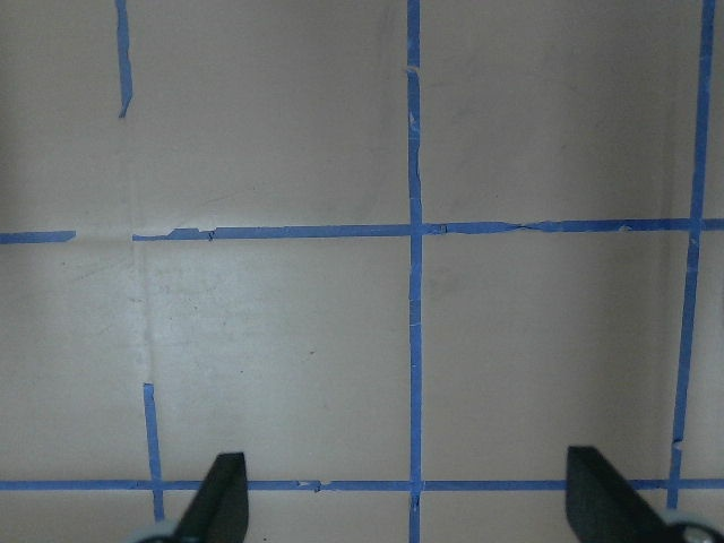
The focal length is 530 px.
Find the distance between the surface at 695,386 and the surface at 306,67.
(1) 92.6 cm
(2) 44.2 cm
2
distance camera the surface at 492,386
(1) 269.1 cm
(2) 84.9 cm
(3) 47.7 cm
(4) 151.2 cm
3
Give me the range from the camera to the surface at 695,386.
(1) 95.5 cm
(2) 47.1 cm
2
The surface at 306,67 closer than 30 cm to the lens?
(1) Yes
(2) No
2
